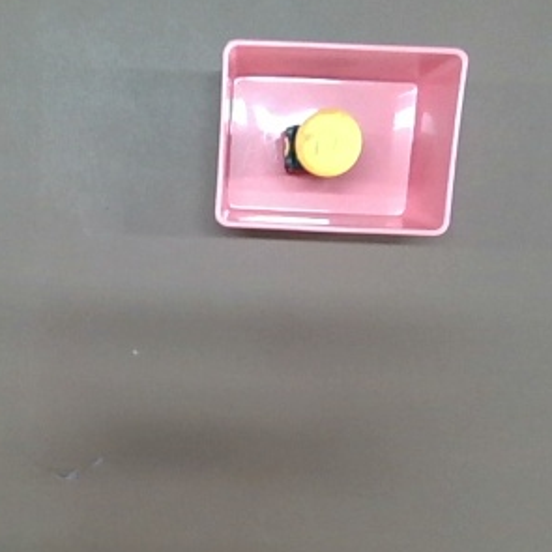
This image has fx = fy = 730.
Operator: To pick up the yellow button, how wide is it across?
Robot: Approx. 3.9 centimeters
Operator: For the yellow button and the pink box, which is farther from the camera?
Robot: The pink box
